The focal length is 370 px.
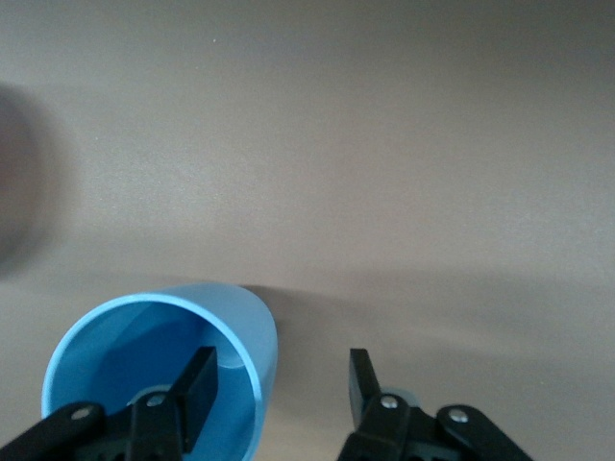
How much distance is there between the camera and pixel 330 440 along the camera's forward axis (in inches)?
9.17

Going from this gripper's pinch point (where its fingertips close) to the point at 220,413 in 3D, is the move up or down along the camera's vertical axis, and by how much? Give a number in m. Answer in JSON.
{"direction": "down", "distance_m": 0.033}

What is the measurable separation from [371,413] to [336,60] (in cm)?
20.2

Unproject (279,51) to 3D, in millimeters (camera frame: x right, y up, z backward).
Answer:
(-19, 114, -233)

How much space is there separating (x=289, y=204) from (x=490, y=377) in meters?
0.164

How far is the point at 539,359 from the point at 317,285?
14.3 cm

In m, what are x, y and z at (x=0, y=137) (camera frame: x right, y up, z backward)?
(-0.205, 0.062, -0.244)

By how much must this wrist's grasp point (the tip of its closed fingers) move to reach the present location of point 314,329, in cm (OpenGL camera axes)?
(1.4, -0.2, -6.9)

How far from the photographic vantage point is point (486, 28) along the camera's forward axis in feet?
0.741

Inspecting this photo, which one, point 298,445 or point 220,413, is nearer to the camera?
point 220,413

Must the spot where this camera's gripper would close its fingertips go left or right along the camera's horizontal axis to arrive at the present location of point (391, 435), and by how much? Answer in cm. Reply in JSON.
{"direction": "right", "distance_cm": 3.2}

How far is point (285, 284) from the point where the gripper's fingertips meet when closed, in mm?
75

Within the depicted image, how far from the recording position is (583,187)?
0.223 m

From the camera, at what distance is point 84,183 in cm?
24.1

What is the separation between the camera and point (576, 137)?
0.223m

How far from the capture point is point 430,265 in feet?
0.751

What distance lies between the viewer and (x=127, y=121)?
0.784 ft

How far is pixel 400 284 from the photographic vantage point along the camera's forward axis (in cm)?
23.0

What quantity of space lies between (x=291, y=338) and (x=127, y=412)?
0.128 metres

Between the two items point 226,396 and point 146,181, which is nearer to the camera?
point 226,396

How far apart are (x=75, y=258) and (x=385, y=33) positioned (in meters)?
0.246

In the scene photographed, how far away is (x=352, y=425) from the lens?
0.762ft

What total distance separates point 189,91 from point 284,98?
61 mm

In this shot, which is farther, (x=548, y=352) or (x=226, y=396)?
(x=548, y=352)

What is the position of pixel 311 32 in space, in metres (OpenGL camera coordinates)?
(0.001, 0.126, -0.232)
